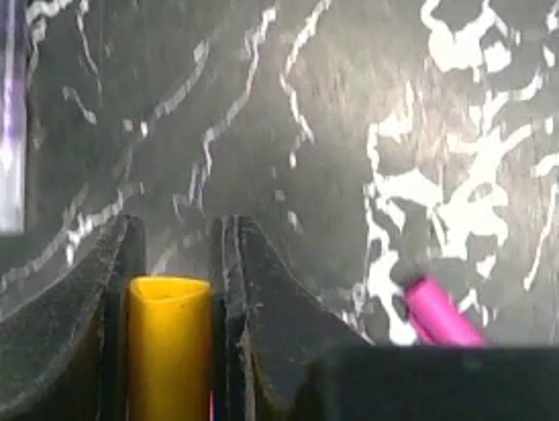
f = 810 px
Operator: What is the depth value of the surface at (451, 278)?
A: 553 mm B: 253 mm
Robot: B
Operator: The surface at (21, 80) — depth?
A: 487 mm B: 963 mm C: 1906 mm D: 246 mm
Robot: D
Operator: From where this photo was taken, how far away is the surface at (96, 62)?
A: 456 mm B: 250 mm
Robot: B
